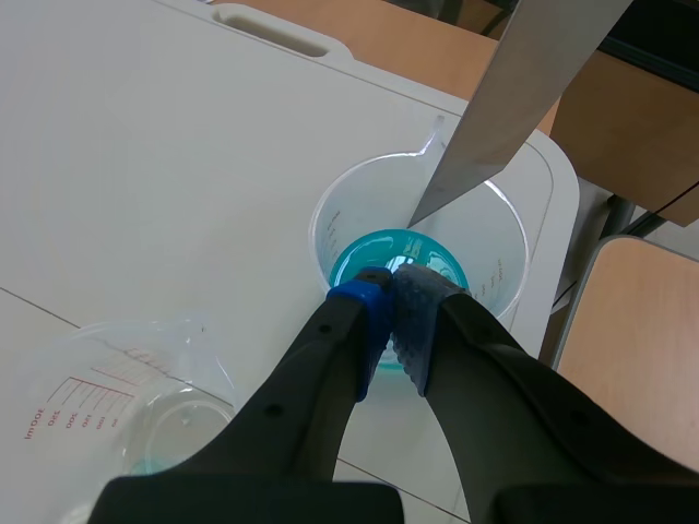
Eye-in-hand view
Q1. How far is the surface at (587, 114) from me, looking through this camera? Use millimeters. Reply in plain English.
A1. In this image, the depth of the surface at (587, 114) is roughly 855 millimeters.

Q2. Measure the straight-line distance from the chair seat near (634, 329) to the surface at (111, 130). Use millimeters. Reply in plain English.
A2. The straight-line distance between the chair seat near (634, 329) and the surface at (111, 130) is 558 millimeters.

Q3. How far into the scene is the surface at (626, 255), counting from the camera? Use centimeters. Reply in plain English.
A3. From where the picture was taken, the surface at (626, 255) is about 53.0 centimeters away.

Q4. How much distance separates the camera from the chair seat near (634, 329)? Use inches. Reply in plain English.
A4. The chair seat near (634, 329) lies at roughly 19.4 inches from the camera.

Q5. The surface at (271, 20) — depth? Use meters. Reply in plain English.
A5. Looking through the camera, the surface at (271, 20) is about 0.381 meters away.

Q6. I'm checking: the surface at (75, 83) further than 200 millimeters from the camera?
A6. Yes

